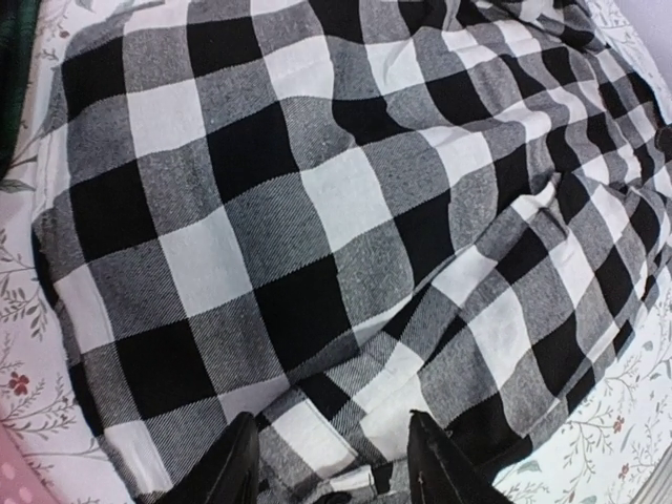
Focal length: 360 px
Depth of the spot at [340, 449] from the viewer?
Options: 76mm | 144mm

144mm

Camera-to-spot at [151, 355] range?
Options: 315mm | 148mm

148mm

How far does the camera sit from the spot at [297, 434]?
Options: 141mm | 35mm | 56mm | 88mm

141mm

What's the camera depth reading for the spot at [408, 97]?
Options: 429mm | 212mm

212mm

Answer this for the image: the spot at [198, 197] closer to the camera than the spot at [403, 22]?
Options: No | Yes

Yes

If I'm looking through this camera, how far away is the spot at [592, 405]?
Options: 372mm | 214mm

214mm

